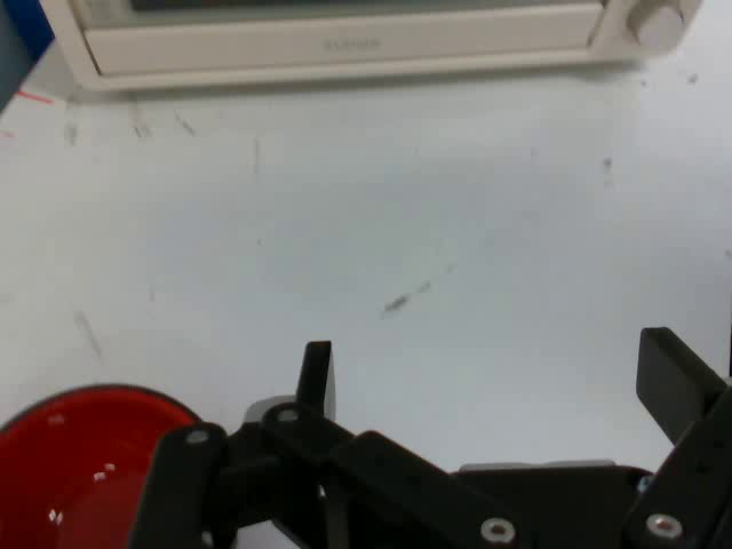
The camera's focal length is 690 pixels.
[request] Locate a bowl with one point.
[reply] (81, 469)
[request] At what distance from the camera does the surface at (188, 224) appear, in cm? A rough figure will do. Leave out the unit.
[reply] 54
